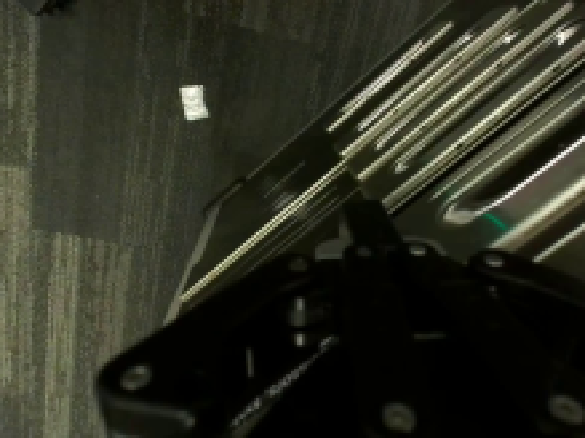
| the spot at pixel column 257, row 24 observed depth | 38 inches |
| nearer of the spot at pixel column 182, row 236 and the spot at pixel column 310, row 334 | The spot at pixel column 310, row 334 |
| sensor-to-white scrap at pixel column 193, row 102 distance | 40 inches |
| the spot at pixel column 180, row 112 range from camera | 41 inches |
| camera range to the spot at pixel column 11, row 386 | 50 inches |
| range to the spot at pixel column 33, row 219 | 44 inches |
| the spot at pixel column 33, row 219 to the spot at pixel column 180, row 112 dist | 18 inches |
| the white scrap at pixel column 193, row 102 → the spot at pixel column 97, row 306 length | 23 inches |
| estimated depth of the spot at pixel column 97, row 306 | 47 inches |
